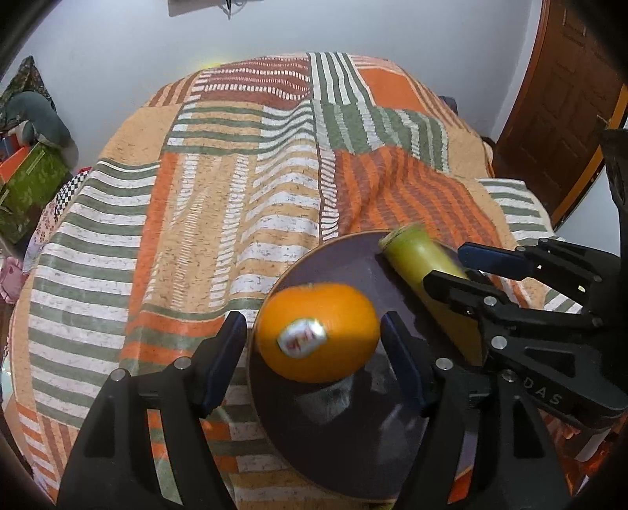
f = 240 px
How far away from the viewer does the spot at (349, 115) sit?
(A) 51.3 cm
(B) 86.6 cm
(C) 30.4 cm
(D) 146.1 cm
(C) 30.4 cm

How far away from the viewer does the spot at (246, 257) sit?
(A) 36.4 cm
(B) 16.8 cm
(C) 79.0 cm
(B) 16.8 cm

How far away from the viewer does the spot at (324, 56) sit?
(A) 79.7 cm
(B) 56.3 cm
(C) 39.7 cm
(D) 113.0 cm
(C) 39.7 cm

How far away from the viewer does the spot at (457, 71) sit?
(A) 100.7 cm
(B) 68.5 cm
(A) 100.7 cm

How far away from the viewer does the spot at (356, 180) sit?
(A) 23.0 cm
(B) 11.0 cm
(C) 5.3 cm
(A) 23.0 cm

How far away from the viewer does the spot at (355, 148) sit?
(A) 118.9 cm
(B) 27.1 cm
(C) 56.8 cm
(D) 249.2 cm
(B) 27.1 cm

